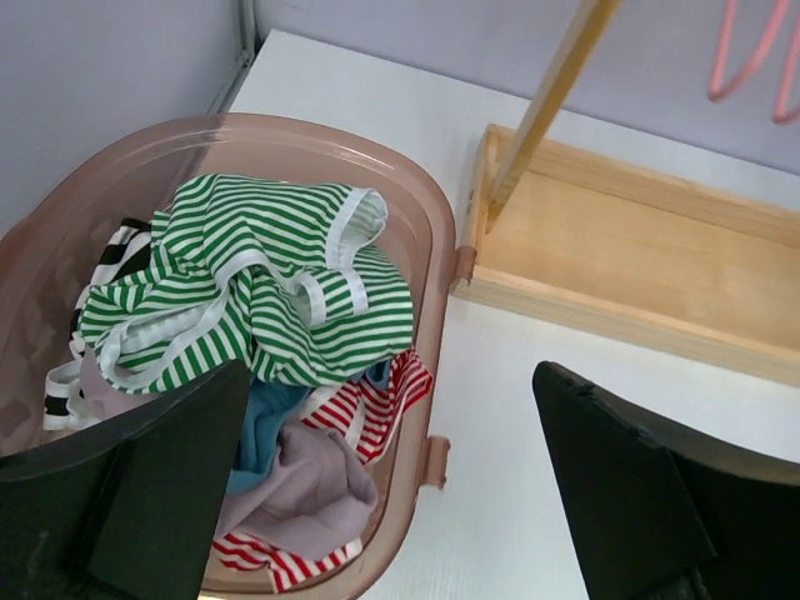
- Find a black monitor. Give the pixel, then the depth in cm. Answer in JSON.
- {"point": null, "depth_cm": null}
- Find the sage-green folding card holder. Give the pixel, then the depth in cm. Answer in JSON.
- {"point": null, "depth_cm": null}
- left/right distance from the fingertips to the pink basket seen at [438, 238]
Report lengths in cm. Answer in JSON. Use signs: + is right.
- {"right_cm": 3.5}
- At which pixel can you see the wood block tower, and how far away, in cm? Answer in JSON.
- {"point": null, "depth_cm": null}
